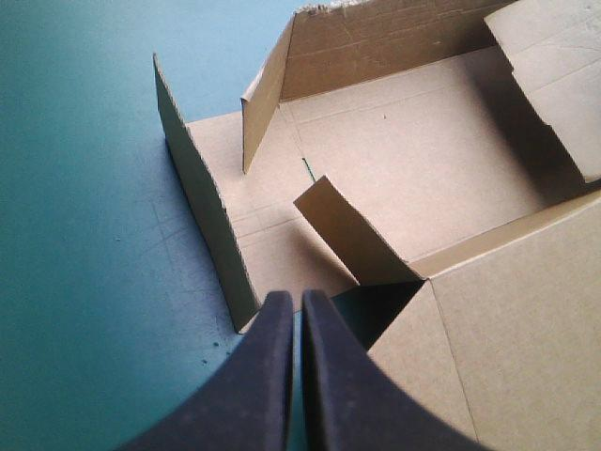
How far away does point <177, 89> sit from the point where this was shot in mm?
382 millimetres.

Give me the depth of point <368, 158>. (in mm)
386 millimetres.

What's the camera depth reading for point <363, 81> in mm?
409 millimetres.

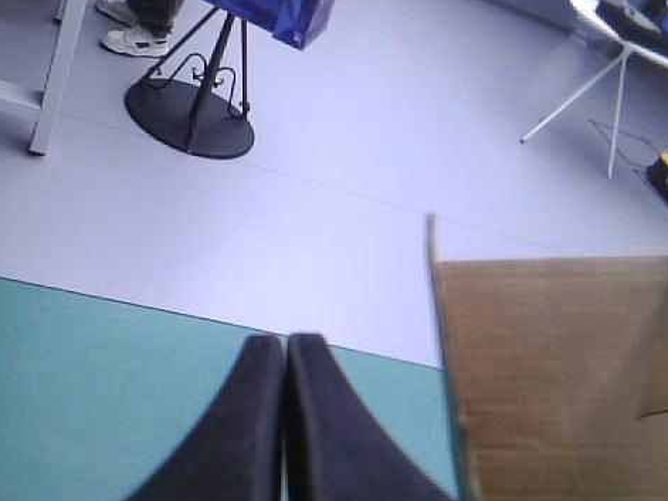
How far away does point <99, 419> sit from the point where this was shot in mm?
474 millimetres.

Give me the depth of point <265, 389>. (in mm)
96 millimetres.

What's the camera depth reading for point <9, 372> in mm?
464 millimetres.

